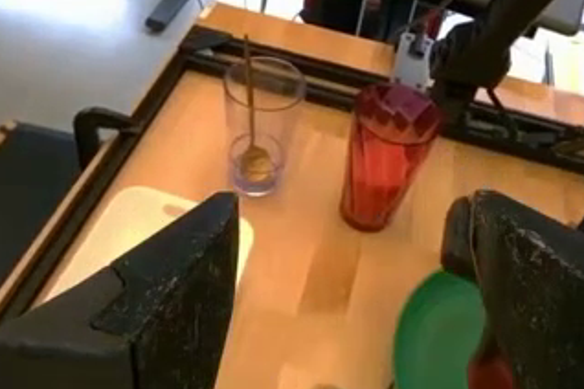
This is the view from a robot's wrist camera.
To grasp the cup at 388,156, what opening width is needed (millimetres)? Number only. 74
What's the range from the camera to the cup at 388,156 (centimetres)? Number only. 57.7
